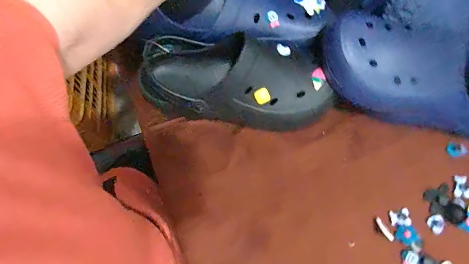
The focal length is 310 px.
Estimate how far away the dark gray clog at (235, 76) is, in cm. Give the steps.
Opposite edges: (140, 66), (333, 91)
Actual span ≈ 27.6 cm
Apparent span = √((333 - 140)² + (91 - 66)²) = 195 px
Distance from the camera = focal length × actual span / apparent span = 310 × 27.6 / 195 = 43.9 cm
